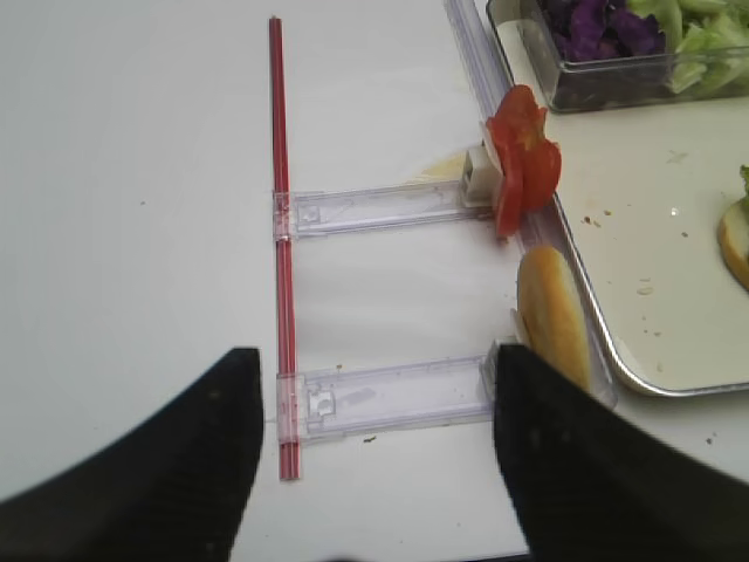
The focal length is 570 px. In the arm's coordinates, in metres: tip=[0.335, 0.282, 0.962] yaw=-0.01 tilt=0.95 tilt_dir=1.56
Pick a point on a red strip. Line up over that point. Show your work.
Red strip: pixel (289, 459)
Going straight down, the gripper lands at: (374, 529)
Error right in the picture ≈ -0.046 m
Error up in the picture ≈ 0.035 m
Picture right, in the arm's axes = (cos(yaw), sin(yaw)) = (cos(-0.01), sin(-0.01)) = (1.000, -0.010)
Picture up, in the arm's axes = (-sin(yaw), cos(yaw)) = (0.010, 1.000)
Move = error right × picture right + error up × picture up = -0.046 × (1.000, -0.010) + 0.035 × (0.010, 1.000) = (-0.046, 0.035) m
New position = tip + move = (0.335, 0.282) + (-0.046, 0.035) = (0.289, 0.317) m
Distance to move = √((-0.046)² + 0.035²) = 0.058 m
Lined up before moving (within 0.02 m)? 0.058 ≥ 0.02, so no
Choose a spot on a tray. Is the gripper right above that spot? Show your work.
Tray: pixel (648, 184)
Going straight down, the gripper lands at: (374, 529)
Error right in the picture ≈ 0.195 m
Error up in the picture ≈ 0.220 m
Picture right, in the arm's axes = (cos(yaw), sin(yaw)) = (cos(-0.01), sin(-0.01)) = (1.000, -0.010)
Picture up, in the arm's axes = (-sin(yaw), cos(yaw)) = (0.010, 1.000)
Move = error right × picture right + error up × picture up = 0.195 × (1.000, -0.010) + 0.220 × (0.010, 1.000) = (0.197, 0.218) m
New position = tip + move = (0.335, 0.282) + (0.197, 0.218) = (0.532, 0.500) m
Distance to move = √(0.197² + 0.218²) = 0.294 m
Lined up (within 0.02 m)? 0.294 ≥ 0.02, so no
